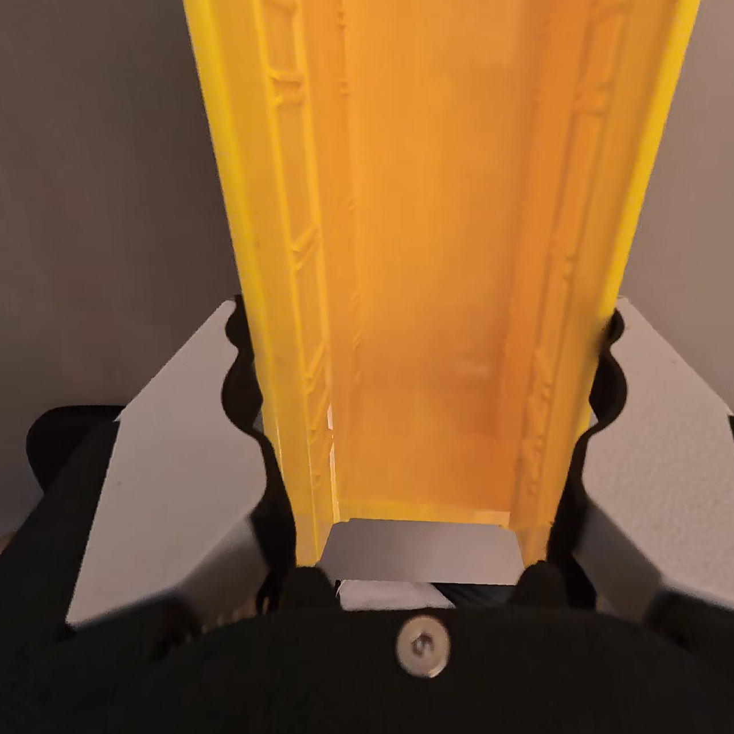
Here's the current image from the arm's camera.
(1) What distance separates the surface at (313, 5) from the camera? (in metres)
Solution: Approximately 0.141 m
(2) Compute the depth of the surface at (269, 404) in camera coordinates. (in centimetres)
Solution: Approximately 15.1 cm
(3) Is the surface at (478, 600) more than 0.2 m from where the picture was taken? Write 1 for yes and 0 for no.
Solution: 1
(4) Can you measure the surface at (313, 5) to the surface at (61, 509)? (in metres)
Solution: Approximately 0.153 m
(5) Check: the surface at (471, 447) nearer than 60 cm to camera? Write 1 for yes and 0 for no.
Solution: 1
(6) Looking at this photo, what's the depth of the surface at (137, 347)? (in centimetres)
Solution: Approximately 36.5 cm
